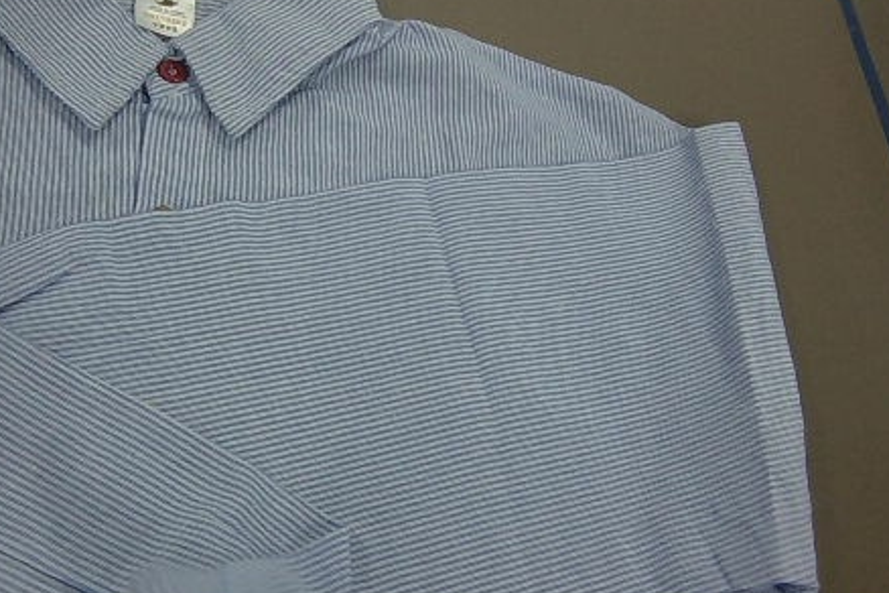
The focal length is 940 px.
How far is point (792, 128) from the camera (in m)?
0.499
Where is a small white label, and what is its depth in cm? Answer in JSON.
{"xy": [161, 5], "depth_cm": 41.5}
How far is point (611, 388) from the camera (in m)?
0.399
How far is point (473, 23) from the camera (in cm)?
46.7
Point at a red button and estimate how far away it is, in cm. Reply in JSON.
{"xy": [173, 70], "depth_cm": 40.2}
